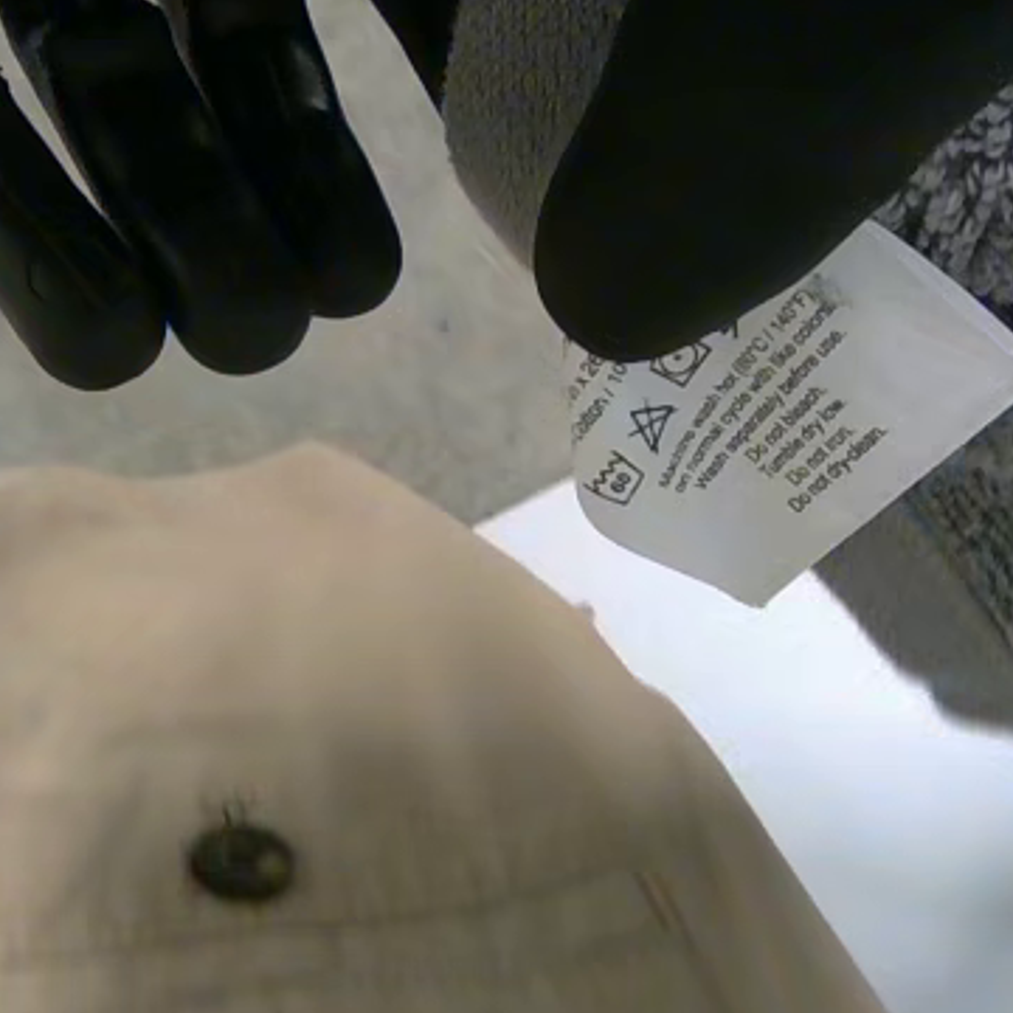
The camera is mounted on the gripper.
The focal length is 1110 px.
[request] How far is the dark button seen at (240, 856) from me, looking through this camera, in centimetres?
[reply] Close to 16.7 cm.
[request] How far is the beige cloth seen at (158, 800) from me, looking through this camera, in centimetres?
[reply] Close to 17.9 cm.
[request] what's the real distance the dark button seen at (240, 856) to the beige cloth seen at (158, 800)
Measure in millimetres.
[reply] My estimate is 19 mm.
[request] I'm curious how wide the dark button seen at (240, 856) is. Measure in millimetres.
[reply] I'd estimate 15 mm.
